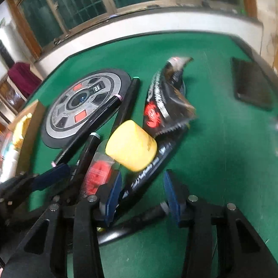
In this picture, how far from the camera is the yellow jar near (131, 145)?
Answer:
approx. 4.5 in
Which one is farther, camera-wise: the surface at (206, 190) or the surface at (55, 77)?
Answer:
the surface at (55, 77)
Depth of the red crab near (165, 100) from the viewer?
Answer:
approx. 4.5 in
Could you tell me how far apart the red crab near (165, 100) and the yellow jar near (131, 145) really are?
Answer:
approx. 2.0 in
Identify the one closer to the camera: the surface at (56, 113) or the surface at (36, 81).
Answer:
the surface at (56, 113)
The surface at (155, 230) is how far from the camera?
Answer:
approx. 4.0 in
